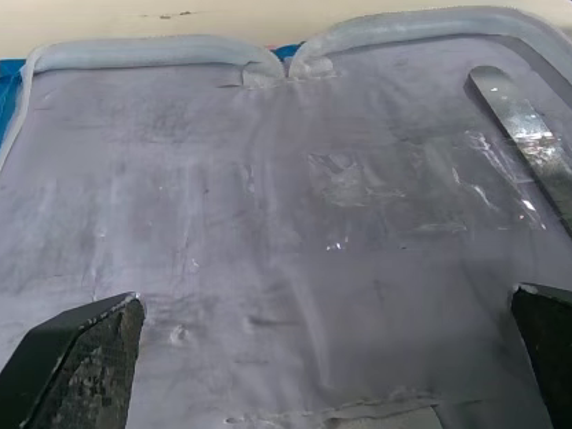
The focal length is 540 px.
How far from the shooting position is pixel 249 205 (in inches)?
5.03

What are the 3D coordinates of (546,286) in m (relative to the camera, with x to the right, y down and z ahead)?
(0.048, 0.013, 0.100)

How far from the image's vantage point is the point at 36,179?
0.455 feet

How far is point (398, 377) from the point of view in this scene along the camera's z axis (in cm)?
9.5

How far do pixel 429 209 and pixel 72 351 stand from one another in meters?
0.08

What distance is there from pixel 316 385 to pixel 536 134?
0.299 feet

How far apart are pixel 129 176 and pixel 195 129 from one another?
0.079 ft

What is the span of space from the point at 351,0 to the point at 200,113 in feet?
0.33

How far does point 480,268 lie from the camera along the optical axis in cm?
11.1

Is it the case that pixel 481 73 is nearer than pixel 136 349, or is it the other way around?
pixel 136 349

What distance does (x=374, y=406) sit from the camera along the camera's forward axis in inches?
3.57

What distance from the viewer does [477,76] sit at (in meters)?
0.16

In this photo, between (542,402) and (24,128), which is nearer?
(542,402)

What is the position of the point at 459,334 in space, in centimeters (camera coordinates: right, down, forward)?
(3.2, 2.2, 10.0)

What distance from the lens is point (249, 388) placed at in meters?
0.09

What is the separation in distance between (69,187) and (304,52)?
8.5 cm

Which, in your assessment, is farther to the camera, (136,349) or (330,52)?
(330,52)

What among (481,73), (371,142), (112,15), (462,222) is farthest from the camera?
(112,15)

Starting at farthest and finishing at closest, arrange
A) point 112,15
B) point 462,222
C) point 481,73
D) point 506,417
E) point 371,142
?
point 112,15 > point 481,73 > point 371,142 > point 462,222 > point 506,417

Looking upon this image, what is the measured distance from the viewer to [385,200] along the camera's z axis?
126 millimetres

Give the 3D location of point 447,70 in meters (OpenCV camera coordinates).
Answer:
(0.049, -0.043, 0.167)

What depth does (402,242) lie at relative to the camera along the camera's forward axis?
11.7cm

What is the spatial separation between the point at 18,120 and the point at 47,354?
0.11 m
